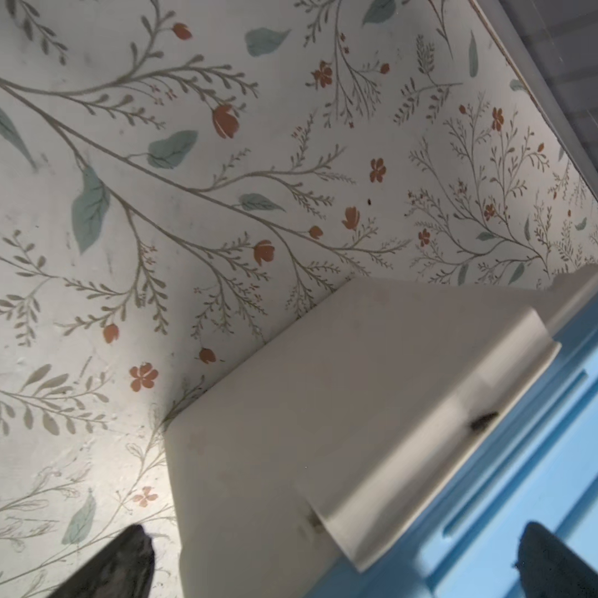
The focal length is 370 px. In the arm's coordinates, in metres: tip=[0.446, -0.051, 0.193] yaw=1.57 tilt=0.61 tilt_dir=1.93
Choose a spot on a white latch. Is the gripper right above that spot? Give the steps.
White latch: pixel (427, 439)
Where the gripper would land: (311, 526)
Offset right in the image ≈ 0.038 m
Offset up in the image ≈ 0.015 m
Image right, in the arm's axes = (cos(yaw), sin(yaw)) = (cos(1.57), sin(1.57)) = (0.001, 1.000)
Image up, in the arm's axes = (-sin(yaw), cos(yaw)) = (-1.000, 0.001)
Move = offset right · image right + offset up · image up = 0.038 · (0.001, 1.000) + 0.015 · (-1.000, 0.001) = (-0.015, 0.038) m
Goal = tip + move = (0.446, -0.051) + (-0.015, 0.038) = (0.431, -0.013) m
Distance to move = √((-0.015)² + 0.038²) = 0.041 m
Lined up (within 0.02 m)? 0.041 ≥ 0.02, so no
